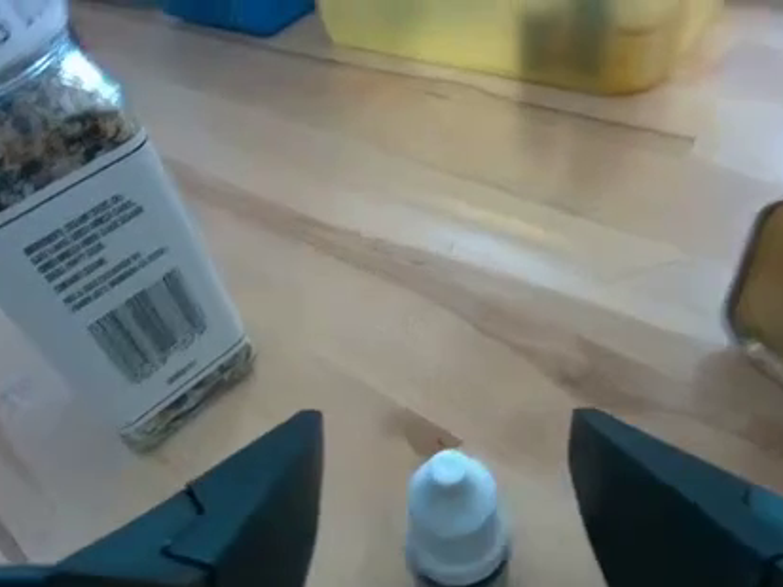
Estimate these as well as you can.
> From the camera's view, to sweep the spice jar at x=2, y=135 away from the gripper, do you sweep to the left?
Yes.
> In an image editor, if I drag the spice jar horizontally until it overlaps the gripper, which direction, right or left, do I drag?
Right.
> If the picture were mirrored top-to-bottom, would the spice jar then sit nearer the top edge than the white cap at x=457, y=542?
No.
